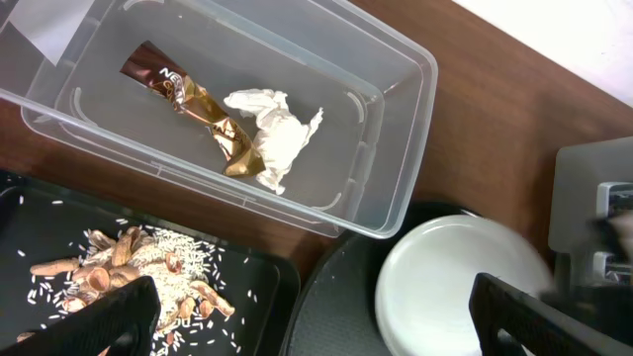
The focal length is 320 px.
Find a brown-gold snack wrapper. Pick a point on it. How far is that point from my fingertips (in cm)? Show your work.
Where the fingertips would meet: at (314, 292), depth ≈ 9.5 cm
Brown-gold snack wrapper: at (150, 68), depth ≈ 27.5 cm
Ahead = object depth - fingertip depth = 27.5 - 9.5 = 18.0 cm
Right of the fingertips ≈ -14.3 cm
Down from the fingertips ≈ -12.9 cm
Distance = √(ahead² + right² + down²) = √(18.0² + (-14.3)² + (-12.9)²) = 26.4 cm
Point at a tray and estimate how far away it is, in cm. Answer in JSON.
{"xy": [43, 225], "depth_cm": 26.6}
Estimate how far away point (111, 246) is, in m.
0.28
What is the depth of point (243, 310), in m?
0.31
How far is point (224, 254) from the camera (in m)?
0.31
